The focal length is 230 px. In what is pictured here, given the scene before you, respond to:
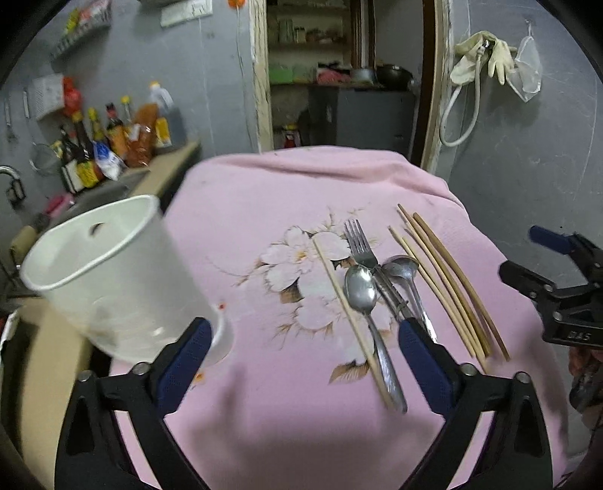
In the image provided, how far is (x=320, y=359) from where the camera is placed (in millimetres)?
163

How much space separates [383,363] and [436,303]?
8.7 cm

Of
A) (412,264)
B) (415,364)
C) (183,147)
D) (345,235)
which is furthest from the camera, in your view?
(183,147)

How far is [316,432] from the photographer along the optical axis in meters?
0.12

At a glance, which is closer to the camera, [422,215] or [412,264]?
[412,264]

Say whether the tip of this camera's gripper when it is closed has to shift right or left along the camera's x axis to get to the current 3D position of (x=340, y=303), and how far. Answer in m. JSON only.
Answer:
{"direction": "right", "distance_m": 0.034}

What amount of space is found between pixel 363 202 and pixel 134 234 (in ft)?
0.99

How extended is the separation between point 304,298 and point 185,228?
19.8cm

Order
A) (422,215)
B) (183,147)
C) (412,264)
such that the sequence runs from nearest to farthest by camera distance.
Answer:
(412,264) → (422,215) → (183,147)

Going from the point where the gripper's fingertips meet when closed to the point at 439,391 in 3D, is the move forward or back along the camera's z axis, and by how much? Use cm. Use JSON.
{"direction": "back", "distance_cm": 6.7}

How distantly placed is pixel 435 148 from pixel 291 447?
42.58 inches

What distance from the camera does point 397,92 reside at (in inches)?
37.37

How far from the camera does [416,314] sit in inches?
7.57

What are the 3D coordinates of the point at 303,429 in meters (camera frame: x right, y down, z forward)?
(0.000, 0.118, 0.124)

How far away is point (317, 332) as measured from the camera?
18.1 centimetres

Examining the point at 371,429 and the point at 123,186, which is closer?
the point at 371,429

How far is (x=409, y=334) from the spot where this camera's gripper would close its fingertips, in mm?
61

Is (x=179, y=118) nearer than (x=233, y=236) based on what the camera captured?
No

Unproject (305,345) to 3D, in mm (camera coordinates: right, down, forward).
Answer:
(2, 72, 173)

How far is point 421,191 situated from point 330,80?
158.1 centimetres

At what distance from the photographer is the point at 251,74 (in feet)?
1.83

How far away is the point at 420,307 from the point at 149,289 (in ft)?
0.71

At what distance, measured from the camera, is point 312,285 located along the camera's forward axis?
0.718ft

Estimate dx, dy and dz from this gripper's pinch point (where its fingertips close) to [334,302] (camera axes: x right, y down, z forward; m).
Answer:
(0.029, 0.008, 0.073)

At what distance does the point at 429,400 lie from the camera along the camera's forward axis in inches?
2.67

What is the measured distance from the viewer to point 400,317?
0.19m

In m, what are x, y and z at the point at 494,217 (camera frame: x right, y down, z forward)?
(0.748, -0.145, 0.667)
